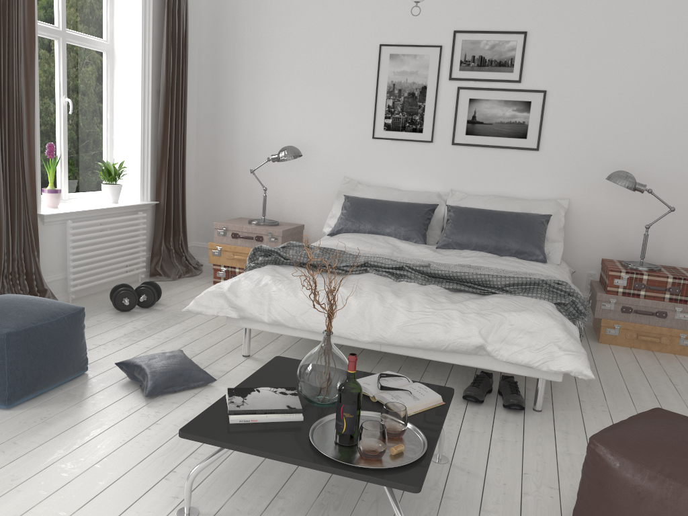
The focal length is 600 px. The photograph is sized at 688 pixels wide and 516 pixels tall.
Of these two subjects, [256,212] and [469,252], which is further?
[256,212]

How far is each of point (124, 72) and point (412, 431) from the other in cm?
425

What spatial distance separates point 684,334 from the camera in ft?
13.7

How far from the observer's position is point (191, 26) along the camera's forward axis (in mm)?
5567

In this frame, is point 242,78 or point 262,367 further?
point 242,78

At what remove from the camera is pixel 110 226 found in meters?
4.66

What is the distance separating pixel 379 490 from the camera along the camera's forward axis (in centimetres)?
227

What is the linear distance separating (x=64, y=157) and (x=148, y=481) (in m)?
3.31

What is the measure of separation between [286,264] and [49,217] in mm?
1768

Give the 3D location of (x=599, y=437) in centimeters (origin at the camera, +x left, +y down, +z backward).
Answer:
(-87, 61, -202)

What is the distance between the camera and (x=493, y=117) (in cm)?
501

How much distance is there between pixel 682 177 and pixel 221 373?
12.5ft

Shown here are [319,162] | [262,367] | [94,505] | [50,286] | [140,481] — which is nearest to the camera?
[94,505]

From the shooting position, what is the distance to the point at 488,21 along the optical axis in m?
4.92

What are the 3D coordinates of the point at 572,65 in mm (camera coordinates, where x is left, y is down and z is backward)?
(-1834, -1543, -4776)

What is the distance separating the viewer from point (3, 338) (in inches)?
103

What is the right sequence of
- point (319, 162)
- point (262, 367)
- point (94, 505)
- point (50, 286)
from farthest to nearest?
point (319, 162) → point (50, 286) → point (262, 367) → point (94, 505)

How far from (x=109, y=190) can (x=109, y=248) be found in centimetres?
54

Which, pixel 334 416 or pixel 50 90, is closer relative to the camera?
pixel 334 416

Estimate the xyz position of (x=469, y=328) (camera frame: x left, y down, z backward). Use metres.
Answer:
(-0.63, 0.35, -2.96)

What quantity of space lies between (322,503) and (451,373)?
1.57 meters

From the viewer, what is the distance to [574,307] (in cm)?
319

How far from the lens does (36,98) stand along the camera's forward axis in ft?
13.0
